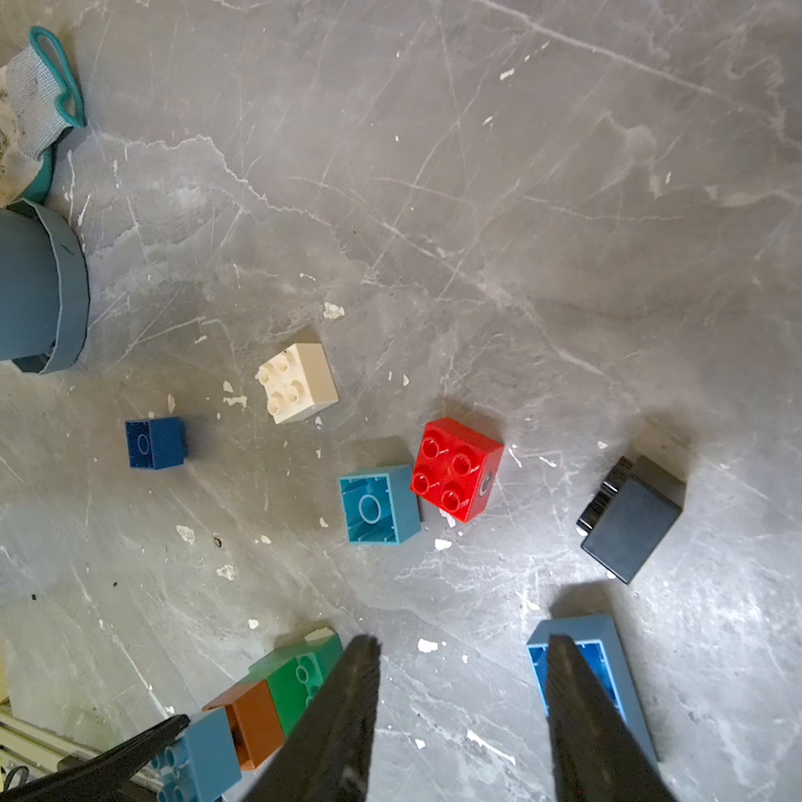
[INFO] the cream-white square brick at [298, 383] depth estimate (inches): 9.2
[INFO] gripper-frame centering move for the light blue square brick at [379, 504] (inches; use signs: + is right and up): -1.4, -1.9
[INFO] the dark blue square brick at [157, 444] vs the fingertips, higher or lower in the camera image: higher
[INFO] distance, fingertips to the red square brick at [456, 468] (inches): 4.0
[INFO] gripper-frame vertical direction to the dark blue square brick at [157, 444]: down
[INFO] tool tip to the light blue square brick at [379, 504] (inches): 4.9
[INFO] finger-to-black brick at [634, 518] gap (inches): 3.2
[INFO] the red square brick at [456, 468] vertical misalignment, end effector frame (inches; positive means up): -0.9
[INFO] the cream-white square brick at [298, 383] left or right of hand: left
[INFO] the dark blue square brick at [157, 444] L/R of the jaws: left
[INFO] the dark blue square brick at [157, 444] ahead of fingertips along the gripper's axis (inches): 7.7
